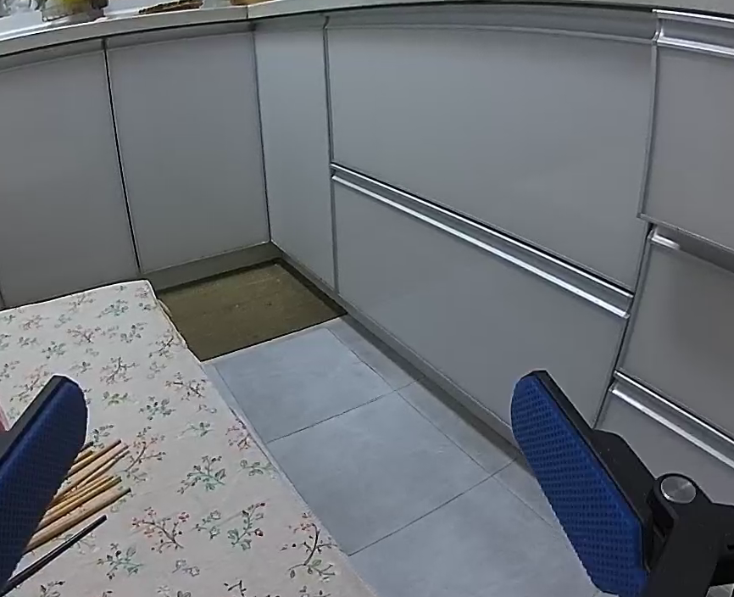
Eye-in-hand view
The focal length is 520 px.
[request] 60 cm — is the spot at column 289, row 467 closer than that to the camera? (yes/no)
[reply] No
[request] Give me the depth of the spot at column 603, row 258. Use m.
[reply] 0.612 m
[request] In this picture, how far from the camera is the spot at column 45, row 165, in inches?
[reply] 42.8 in
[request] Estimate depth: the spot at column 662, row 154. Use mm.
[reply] 455 mm
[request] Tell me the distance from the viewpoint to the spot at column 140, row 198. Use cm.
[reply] 127.3 cm
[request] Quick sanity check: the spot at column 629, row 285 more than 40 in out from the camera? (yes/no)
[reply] No
